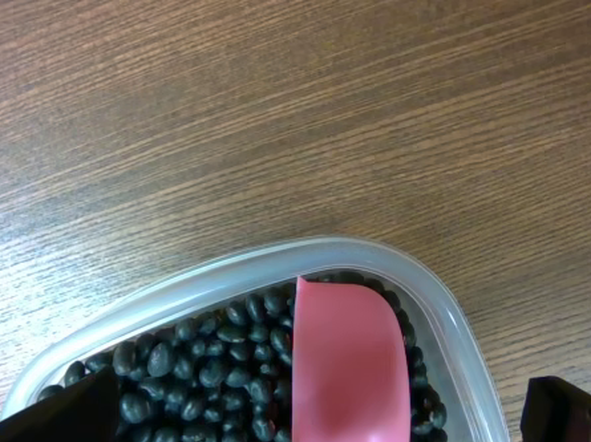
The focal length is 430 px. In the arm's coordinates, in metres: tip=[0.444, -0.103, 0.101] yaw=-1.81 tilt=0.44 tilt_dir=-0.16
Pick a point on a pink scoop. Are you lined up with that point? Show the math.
Pink scoop: pixel (363, 360)
Going straight down, the gripper lands at: (332, 353)
Error right in the image ≈ 0.010 m
Error up in the image ≈ -0.003 m
Image right, in the arm's axes = (cos(yaw), sin(yaw)) = (cos(-1.81), sin(-1.81)) = (-0.237, -0.972)
Image up, in the arm's axes = (-sin(yaw), cos(yaw)) = (0.972, -0.237)
Move = error right × image right + error up × image up = 0.010 × (-0.237, -0.972) + (-0.003) × (0.972, -0.237) = (-0.005, -0.009) m
New position = tip + move = (0.444, -0.103) + (-0.005, -0.009) = (0.439, -0.112) m
Length of the move = √((-0.005)² + (-0.009)²) = 0.010 m
Lined up (within 0.02 m)? 0.010 < 0.02, so yes
